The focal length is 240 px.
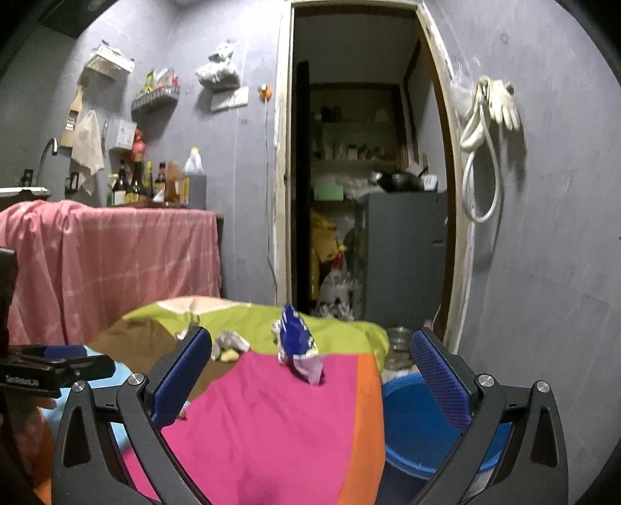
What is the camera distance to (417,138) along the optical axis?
1650 mm

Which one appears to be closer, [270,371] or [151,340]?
[270,371]

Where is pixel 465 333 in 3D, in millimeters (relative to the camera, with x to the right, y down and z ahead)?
(661, 315, 806)

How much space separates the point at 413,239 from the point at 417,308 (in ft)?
1.24

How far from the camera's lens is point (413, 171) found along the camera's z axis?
1730 mm

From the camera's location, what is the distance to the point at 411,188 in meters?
1.30

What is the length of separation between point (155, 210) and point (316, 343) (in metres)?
0.49

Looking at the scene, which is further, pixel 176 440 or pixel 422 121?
pixel 422 121

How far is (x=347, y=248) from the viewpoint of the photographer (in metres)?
1.84

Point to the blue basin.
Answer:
(418,422)

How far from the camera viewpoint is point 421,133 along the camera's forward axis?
1.52m

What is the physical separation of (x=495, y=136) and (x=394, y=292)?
903mm

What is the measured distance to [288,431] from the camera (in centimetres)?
18.3

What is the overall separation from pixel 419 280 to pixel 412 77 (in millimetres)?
1670

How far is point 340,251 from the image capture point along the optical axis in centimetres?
181.9

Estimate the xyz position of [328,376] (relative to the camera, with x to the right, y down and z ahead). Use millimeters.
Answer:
(26, 146, 270)

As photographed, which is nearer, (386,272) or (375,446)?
(375,446)

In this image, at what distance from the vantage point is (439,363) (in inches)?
3.03
